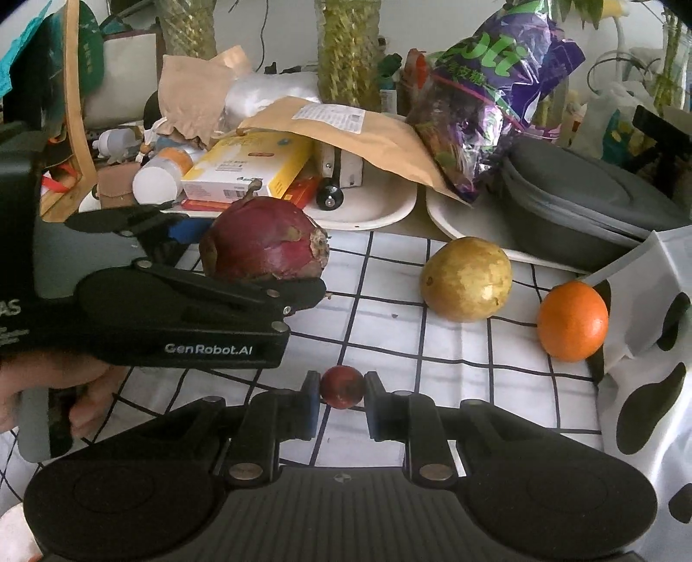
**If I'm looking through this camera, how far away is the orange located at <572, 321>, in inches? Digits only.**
6.2

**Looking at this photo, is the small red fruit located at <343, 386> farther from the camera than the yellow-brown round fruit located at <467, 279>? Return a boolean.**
False

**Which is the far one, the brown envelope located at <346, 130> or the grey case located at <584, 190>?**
brown envelope

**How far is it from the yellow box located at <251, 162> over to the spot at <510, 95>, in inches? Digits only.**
9.8

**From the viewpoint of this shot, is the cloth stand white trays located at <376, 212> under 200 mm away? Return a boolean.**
False

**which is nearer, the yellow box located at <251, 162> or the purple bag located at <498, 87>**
purple bag

